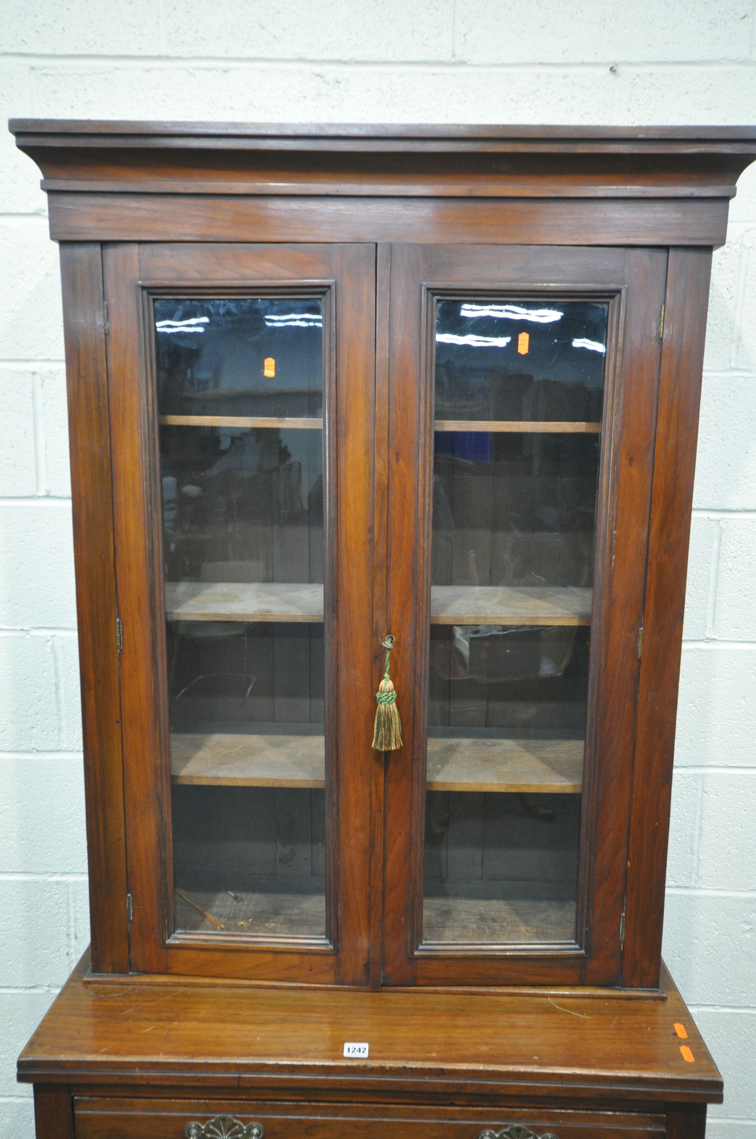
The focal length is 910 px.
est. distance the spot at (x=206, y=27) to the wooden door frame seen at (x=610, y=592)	1.28 metres
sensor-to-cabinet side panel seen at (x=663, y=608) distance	1.39 metres
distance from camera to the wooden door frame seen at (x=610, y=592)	1.39 metres
